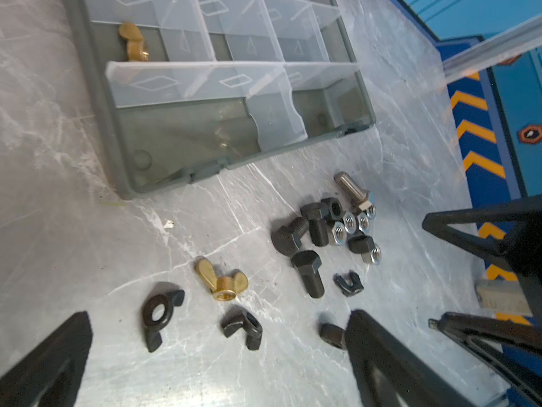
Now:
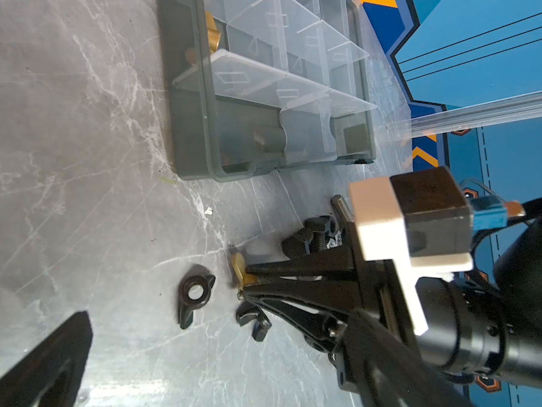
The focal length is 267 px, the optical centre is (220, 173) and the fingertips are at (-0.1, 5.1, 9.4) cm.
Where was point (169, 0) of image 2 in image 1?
[75, 27]
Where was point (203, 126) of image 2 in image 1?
[111, 145]
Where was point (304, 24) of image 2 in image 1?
[245, 2]
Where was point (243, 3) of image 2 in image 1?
[162, 2]
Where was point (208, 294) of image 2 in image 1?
[170, 312]
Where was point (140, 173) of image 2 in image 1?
[77, 204]
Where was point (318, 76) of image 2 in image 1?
[271, 53]
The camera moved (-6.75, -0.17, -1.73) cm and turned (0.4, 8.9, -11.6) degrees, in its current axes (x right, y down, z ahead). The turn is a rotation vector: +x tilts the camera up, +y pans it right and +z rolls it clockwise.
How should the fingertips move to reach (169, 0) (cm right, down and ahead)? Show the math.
Match in image 1: (75, 27)
Lens distortion: small
Without the rotation = (75, 27) rotated by (-0.4, -8.9, 11.6) degrees = (54, -17)
Disparity in x = 54 − 169 = -115 px
Pixels from centre = 54 − 220 = -166 px
Depth = (focal length × move right − pixels from centre × move ahead) / disparity = (267 × (-6.75) − (-166) × (-1.73)) / (-115) = (-1802.25 − 287.18) / (-115) = -2089.43 / (-115) = 18.2 cm
Right of the camera ≈ -3.5 cm
Down from the camera ≈ -11.0 cm
From the fingertips = (right, down, depth) − fingertips = (-3.5, -11.0, 18.2) − (-0.1, 5.1, 9.4) = (-3.4, -16.1, 8.8) cm
Would closing now pinch that exact spot? no
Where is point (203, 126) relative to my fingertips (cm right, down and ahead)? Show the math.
Match in image 1: (111, 145)
Lens distortion: small
Without the rotation = (111, 145) rotated by (-0.4, -8.9, 11.6) degrees = (68, 117)
Disparity in x = 68 − 203 = -135 px
Pixels from centre = 68 − 220 = -152 px
Depth = (focal length × move right − pixels from centre × move ahead) / disparity = (267 × (-6.75) − (-152) × (-1.73)) / (-135) = (-1802.25 − 262.96) / (-135) = -2065.21 / (-135) = 15.3 cm
Right of the camera ≈ -1.0 cm
Down from the camera ≈ -2.5 cm
From the fingertips = (right, down, depth) − fingertips = (-1.0, -2.5, 15.3) − (-0.1, 5.1, 9.4) = (-0.9, -7.6, 5.9) cm
Would closing now pinch that exact spot? no
